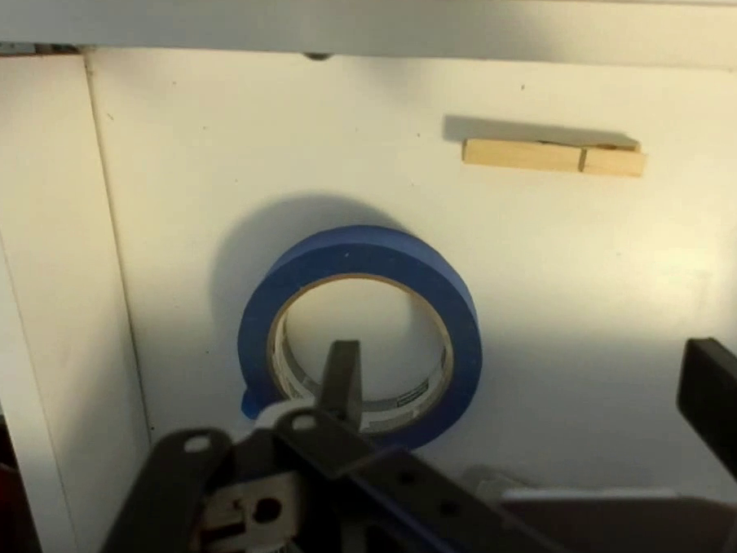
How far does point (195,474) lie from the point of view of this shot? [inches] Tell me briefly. Somewhere near 4 inches.
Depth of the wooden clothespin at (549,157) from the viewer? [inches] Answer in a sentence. It's 9 inches away.
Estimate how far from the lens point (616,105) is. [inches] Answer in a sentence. That's 9 inches.
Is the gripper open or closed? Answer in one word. Open
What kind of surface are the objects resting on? A plain white surface
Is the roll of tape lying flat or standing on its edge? The roll of tape is lying flat.
